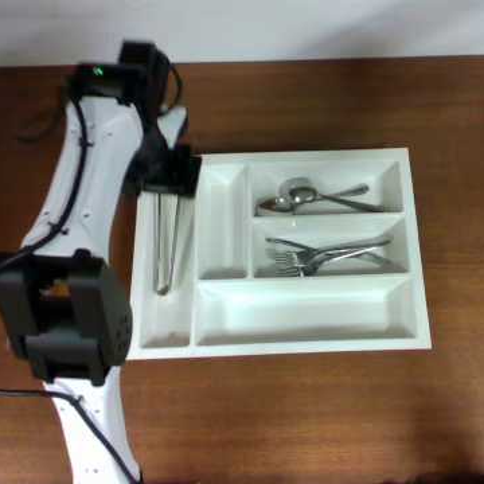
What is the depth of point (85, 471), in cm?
62.9
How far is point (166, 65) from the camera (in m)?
0.736
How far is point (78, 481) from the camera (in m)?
0.641
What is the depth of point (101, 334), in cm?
52.7
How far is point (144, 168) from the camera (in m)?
0.744
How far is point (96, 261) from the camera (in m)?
0.502
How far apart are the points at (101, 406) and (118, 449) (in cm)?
8.7
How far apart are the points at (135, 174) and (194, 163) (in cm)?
8.8
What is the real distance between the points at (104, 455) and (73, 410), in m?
0.067
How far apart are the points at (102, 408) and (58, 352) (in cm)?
8.1
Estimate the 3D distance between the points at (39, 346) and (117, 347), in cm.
6.6
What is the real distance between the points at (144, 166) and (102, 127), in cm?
15.7
